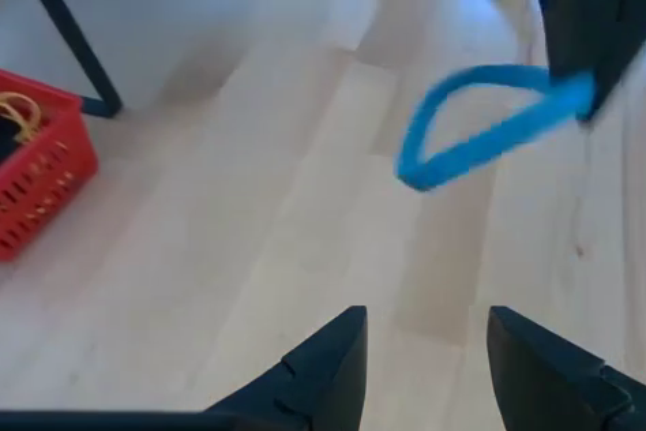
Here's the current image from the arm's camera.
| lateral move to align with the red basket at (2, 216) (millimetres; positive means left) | 235 |
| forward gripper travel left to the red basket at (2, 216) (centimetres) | 14.9 |
